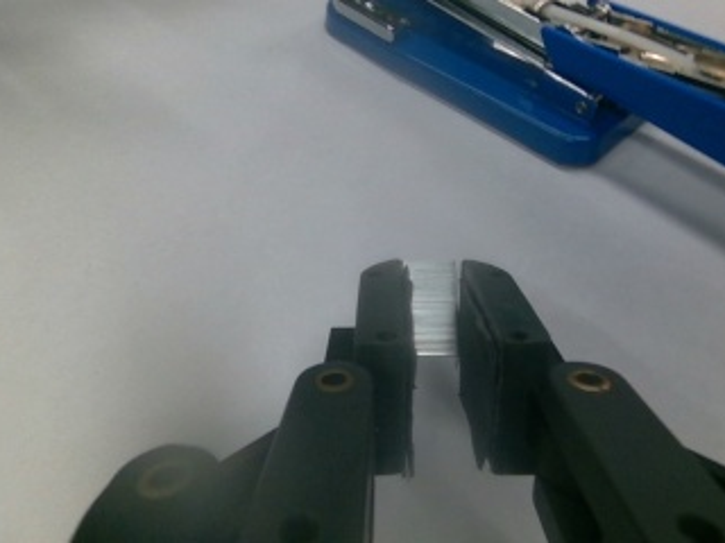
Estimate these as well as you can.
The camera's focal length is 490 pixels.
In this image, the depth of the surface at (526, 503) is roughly 10 cm.
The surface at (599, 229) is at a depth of 14 cm.
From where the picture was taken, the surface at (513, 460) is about 7 cm away.
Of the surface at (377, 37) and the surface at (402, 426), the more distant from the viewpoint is the surface at (377, 37).
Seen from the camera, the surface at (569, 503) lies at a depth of 6 cm.
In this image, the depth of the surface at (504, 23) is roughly 16 cm.
